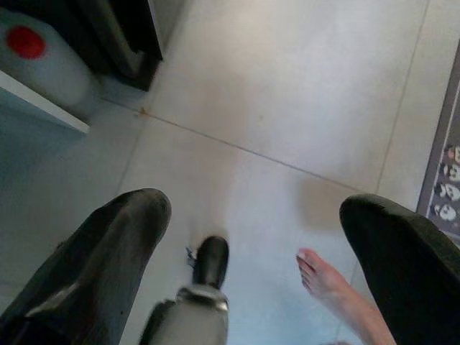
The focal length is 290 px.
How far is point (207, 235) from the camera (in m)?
0.660
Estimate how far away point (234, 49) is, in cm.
70.4
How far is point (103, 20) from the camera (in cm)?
41.9
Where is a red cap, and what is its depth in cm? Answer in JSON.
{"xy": [29, 43], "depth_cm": 42.5}
